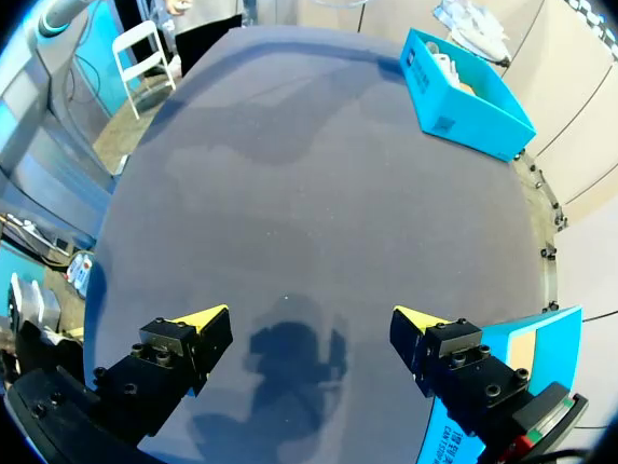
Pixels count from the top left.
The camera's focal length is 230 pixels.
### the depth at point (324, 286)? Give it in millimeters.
308 millimeters

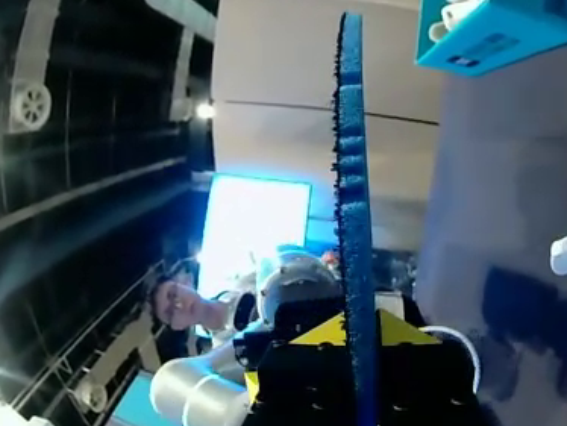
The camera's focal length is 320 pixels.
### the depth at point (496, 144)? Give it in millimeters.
466 millimeters

